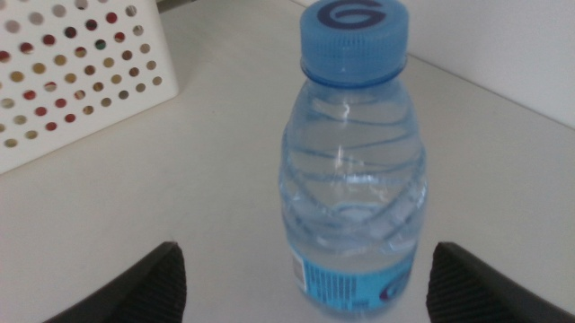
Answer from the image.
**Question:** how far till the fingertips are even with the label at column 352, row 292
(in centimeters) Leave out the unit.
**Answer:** 5.7

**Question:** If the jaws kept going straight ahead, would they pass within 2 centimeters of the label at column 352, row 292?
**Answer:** no

